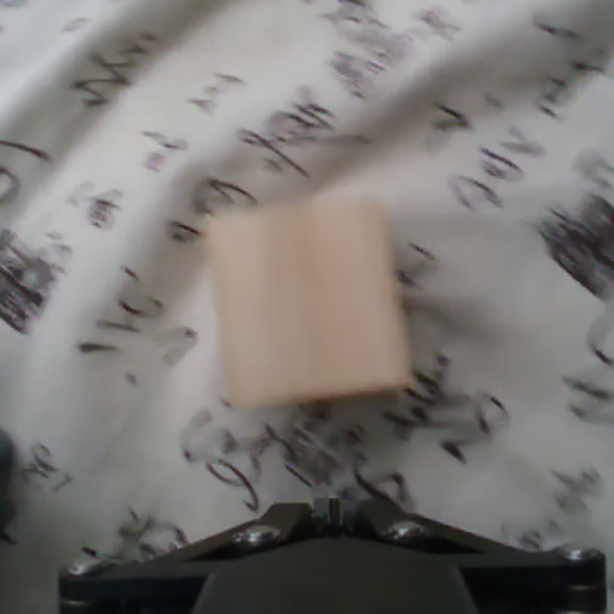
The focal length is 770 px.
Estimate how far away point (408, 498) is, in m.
0.295
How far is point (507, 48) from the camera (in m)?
0.300
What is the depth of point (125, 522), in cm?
29.3
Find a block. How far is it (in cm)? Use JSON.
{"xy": [309, 290], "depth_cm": 24.3}
